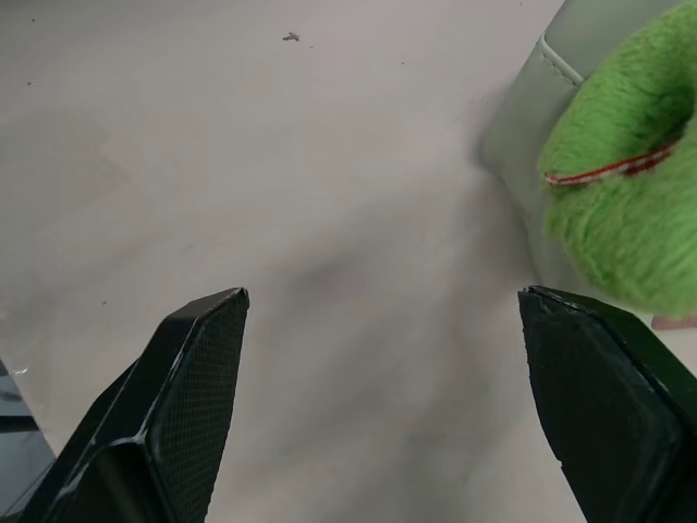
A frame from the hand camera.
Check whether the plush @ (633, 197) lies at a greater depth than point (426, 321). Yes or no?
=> no
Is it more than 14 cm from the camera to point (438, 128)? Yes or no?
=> yes
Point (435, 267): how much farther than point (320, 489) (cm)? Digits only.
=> 4.8
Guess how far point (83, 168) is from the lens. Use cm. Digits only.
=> 18.6
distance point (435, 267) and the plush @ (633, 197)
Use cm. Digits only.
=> 9.1
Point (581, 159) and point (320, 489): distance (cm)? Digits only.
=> 11.2
